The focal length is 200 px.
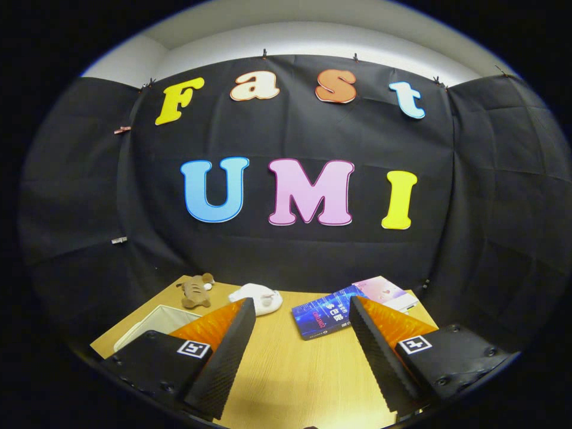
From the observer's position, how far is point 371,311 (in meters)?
0.11

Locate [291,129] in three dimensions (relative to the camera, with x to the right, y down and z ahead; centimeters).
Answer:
(1.7, -41.1, 75.4)

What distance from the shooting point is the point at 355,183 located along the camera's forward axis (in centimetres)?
77.7

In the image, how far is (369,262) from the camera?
2.774 feet

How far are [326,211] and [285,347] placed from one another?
2.021ft

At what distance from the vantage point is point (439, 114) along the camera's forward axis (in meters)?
0.64

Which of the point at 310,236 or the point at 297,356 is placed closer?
the point at 297,356

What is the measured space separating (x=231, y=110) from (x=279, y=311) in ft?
3.27

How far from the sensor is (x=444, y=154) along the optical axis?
69.2cm

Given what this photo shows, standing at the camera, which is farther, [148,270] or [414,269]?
[148,270]

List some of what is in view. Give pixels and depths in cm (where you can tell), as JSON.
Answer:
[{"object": "brown plush toy", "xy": [197, 292], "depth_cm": 68.6}, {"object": "table", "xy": [298, 375]}]

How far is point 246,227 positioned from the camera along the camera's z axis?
0.86 metres

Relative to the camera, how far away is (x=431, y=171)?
72.7 centimetres

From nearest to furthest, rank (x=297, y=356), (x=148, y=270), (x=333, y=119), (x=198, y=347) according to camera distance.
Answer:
(x=198, y=347)
(x=297, y=356)
(x=333, y=119)
(x=148, y=270)

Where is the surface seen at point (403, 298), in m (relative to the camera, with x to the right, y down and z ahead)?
(0.397, 0.330, 0.520)

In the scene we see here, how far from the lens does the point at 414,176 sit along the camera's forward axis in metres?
0.74

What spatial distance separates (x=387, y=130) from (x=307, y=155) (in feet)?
1.29

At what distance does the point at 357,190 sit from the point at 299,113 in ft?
1.51
